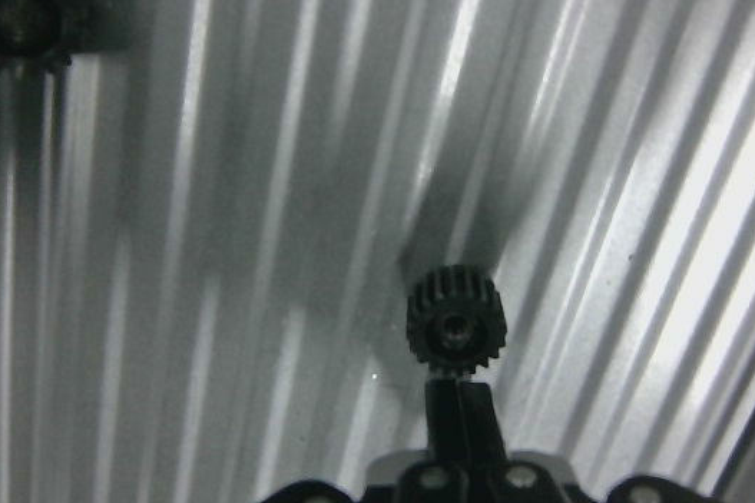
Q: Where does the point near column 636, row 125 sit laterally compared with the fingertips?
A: For the point near column 636, row 125: 3.5 centimetres right.
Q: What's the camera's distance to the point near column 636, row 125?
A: Around 13.7 centimetres.
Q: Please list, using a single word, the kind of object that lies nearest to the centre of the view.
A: Gear
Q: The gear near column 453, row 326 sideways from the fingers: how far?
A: For the gear near column 453, row 326: 0.2 centimetres left.
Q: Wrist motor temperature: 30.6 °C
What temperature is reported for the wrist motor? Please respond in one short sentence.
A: The wrist motor temperature is 30.6 °C.
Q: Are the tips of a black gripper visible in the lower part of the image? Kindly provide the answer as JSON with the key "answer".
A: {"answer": "yes"}
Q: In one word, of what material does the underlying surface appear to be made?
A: Metal
